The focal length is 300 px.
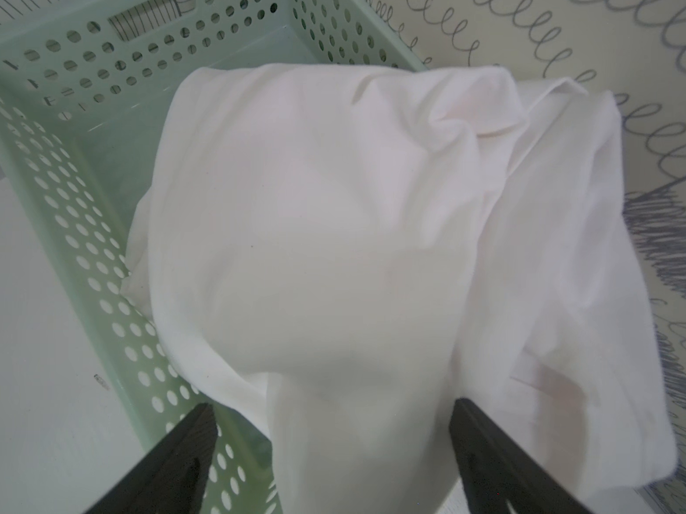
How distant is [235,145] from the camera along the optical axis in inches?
5.48

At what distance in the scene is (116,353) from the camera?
14.8 cm

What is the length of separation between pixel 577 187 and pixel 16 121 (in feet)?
1.063

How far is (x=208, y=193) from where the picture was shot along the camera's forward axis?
140 millimetres

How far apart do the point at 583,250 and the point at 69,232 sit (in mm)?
262

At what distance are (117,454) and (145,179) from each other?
19.9cm

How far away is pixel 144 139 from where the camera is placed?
0.256 m

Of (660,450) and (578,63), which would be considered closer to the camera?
(660,450)

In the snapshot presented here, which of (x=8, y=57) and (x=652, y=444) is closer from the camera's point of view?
(x=652, y=444)

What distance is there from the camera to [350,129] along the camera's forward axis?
12.6 cm

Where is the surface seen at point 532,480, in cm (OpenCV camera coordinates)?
(4.1, 4.5, 6.6)

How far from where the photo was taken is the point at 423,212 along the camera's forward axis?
116 millimetres

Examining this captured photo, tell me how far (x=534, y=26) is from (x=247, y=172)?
151 millimetres

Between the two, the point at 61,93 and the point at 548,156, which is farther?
the point at 61,93

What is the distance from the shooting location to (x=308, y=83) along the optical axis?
0.138 m

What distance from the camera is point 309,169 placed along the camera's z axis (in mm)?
132

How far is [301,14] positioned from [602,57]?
9.70 inches

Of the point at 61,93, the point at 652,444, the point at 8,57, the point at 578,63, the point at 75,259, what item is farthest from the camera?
the point at 61,93

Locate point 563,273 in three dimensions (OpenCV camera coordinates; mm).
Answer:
(80, 6, 110)

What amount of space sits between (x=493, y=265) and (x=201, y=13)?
296mm

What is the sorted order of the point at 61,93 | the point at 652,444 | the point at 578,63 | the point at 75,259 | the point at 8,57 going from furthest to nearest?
the point at 61,93
the point at 8,57
the point at 75,259
the point at 578,63
the point at 652,444

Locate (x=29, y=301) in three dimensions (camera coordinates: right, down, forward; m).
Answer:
(-0.250, 0.033, 0.224)

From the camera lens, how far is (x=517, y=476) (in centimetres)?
6.7
